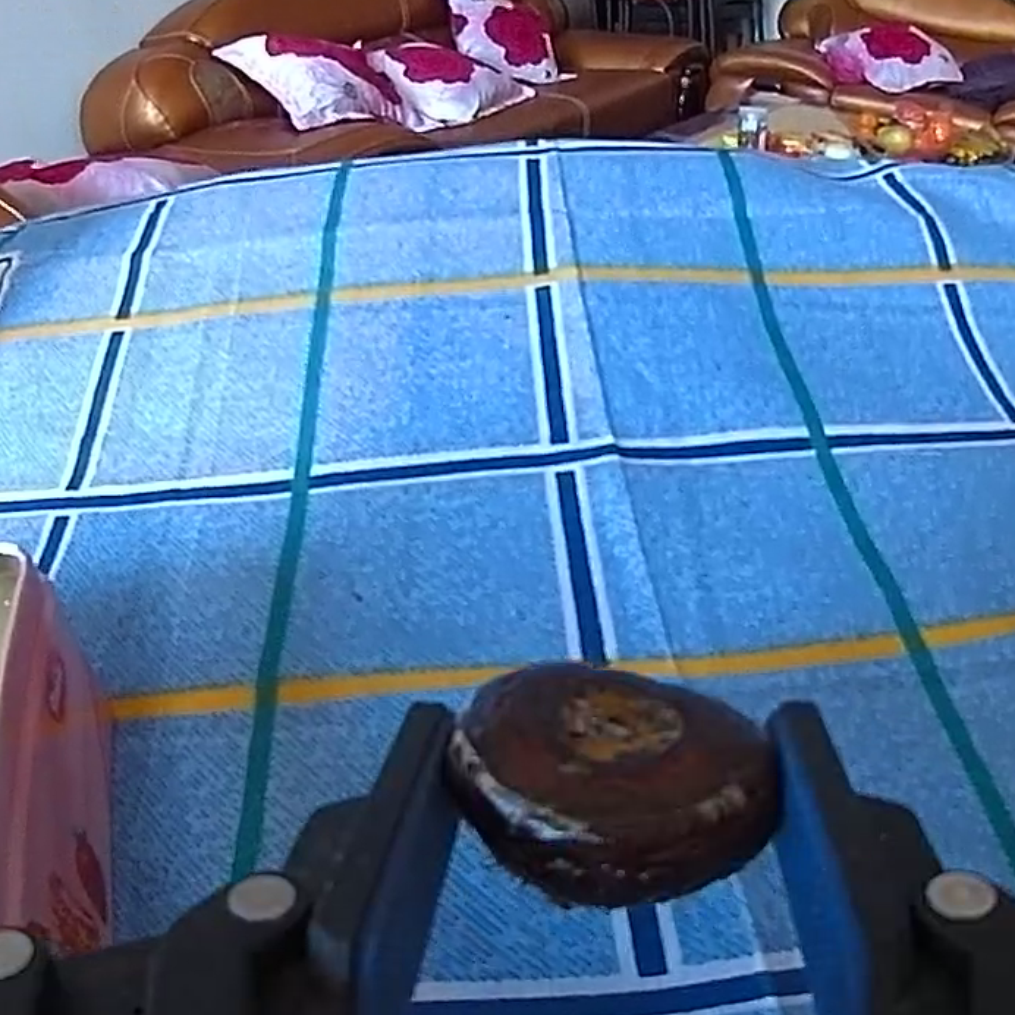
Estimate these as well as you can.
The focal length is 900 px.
Query: Check whether the width of the dark fruit at (616, 791) is under 3 in.
Result: yep
